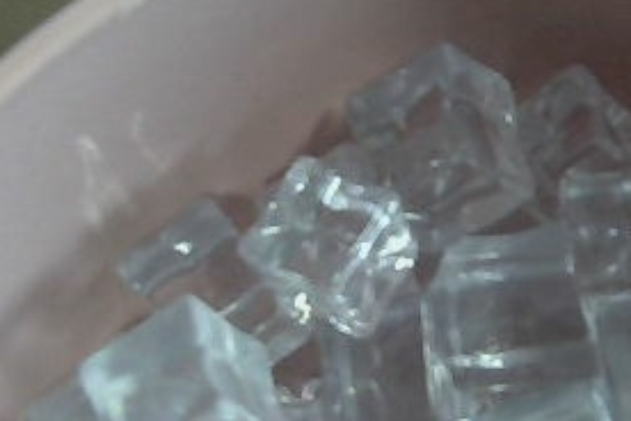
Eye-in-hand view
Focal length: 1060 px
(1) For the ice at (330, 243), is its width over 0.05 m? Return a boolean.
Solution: False
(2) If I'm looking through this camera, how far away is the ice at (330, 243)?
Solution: Approximately 15.6 cm.
